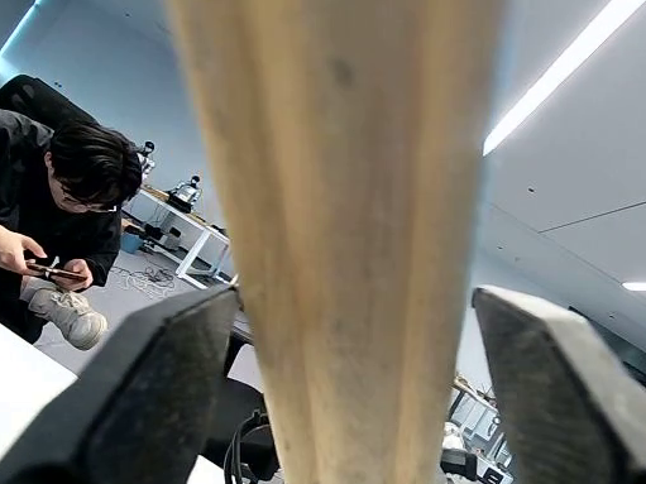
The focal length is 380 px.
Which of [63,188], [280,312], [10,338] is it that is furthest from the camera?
[63,188]

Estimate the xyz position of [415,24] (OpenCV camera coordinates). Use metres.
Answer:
(0.012, -0.028, 0.050)

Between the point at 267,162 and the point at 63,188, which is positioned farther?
the point at 63,188

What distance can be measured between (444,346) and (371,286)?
0.076ft

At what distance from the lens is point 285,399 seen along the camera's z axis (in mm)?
93

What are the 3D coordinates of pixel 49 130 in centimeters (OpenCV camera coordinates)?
(-79.4, -32.3, 118.9)

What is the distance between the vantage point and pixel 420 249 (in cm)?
7.0

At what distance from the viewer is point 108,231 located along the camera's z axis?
1242 mm

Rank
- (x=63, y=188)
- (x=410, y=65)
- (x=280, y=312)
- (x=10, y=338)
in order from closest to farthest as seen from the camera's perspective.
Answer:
(x=410, y=65) → (x=280, y=312) → (x=10, y=338) → (x=63, y=188)

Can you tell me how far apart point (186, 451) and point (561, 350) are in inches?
2.68

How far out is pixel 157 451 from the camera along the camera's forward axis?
0.06m

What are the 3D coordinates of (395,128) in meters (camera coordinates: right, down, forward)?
(0.011, -0.017, 0.056)

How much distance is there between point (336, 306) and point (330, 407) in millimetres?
30

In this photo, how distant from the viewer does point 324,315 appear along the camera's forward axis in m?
0.08

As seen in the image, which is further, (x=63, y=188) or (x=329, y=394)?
(x=63, y=188)

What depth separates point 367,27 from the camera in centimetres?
5.0

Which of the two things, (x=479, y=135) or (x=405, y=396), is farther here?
(x=405, y=396)

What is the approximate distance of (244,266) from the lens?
80mm

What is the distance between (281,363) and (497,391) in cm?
4.8

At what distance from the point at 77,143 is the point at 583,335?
111.4 cm

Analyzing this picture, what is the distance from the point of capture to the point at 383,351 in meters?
0.08

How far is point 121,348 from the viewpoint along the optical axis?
0.208ft
